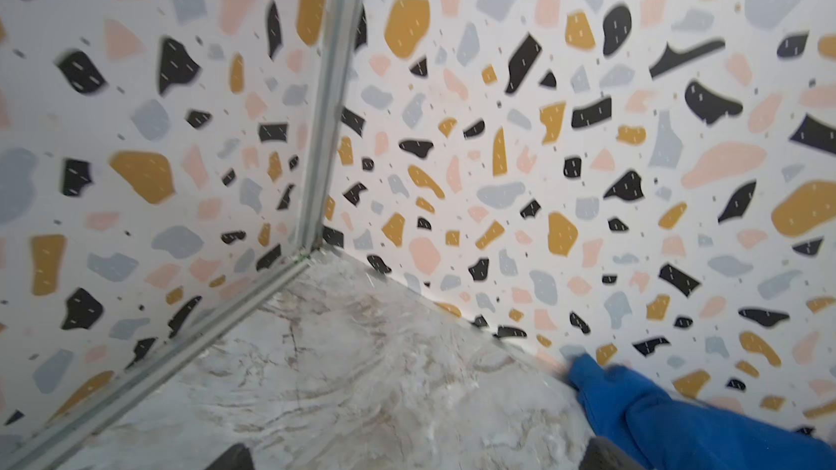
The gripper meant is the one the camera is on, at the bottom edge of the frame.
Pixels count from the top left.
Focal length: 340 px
Question: Do I correct left or right to get aligned with the jacket at (723, 465)?
Answer: right

Question: How far ahead of the fingertips, in the direction they point, is the jacket at (723, 465)?
Answer: 0.163 metres

